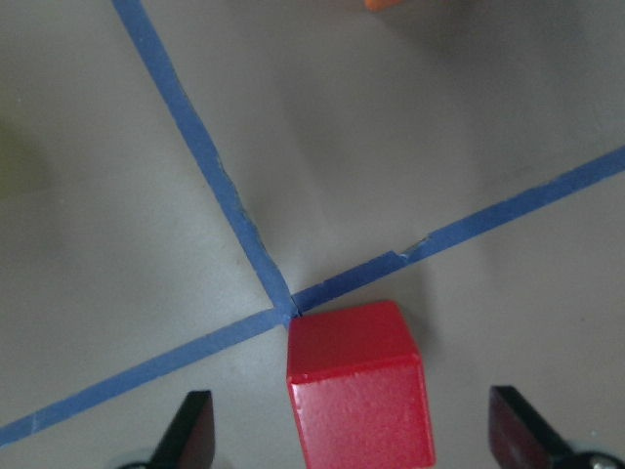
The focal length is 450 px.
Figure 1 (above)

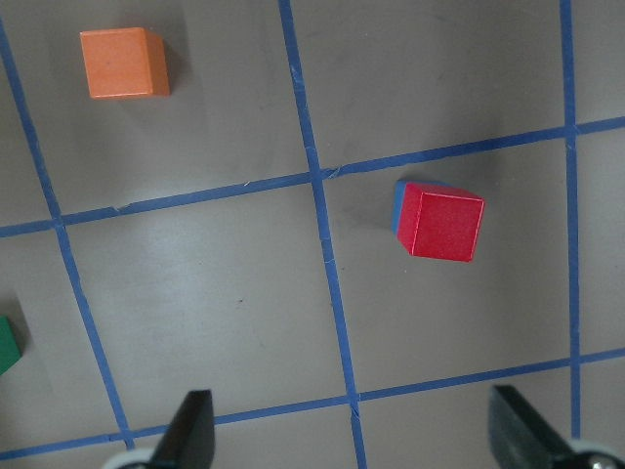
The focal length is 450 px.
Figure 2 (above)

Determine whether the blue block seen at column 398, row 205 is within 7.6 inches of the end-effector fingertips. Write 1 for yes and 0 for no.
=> 0
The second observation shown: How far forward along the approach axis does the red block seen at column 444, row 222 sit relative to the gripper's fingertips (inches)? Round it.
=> 7 inches
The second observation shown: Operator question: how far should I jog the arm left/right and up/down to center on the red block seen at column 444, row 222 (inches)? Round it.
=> 3 inches right, 2 inches up
